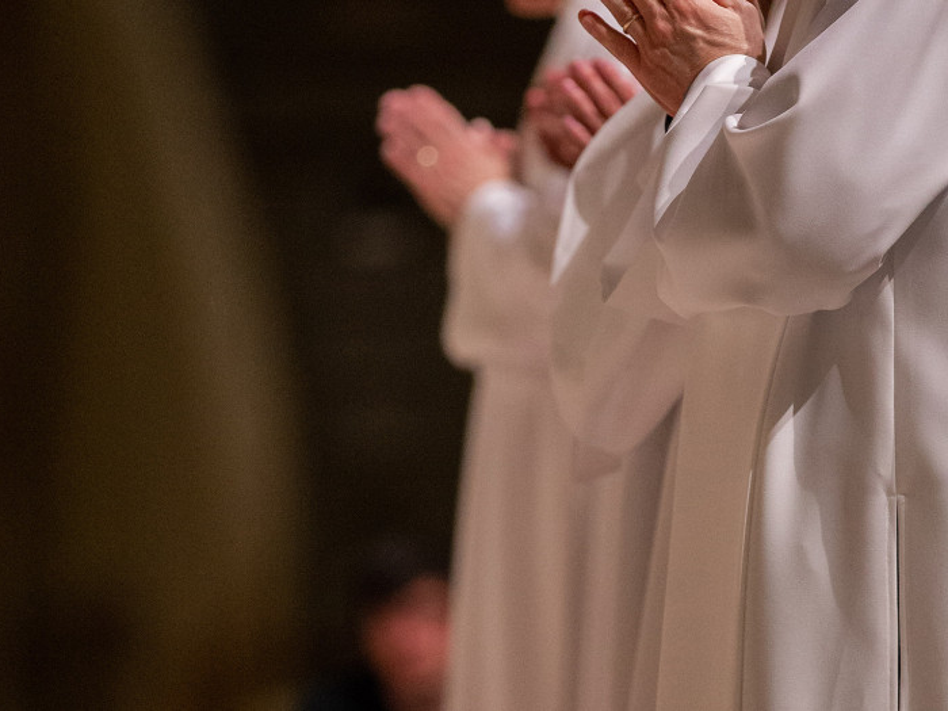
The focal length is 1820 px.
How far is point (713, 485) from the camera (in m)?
1.659
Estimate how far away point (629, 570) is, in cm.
186.4
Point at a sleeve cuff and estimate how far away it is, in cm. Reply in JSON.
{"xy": [721, 76], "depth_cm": 163.3}
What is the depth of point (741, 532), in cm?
161.2
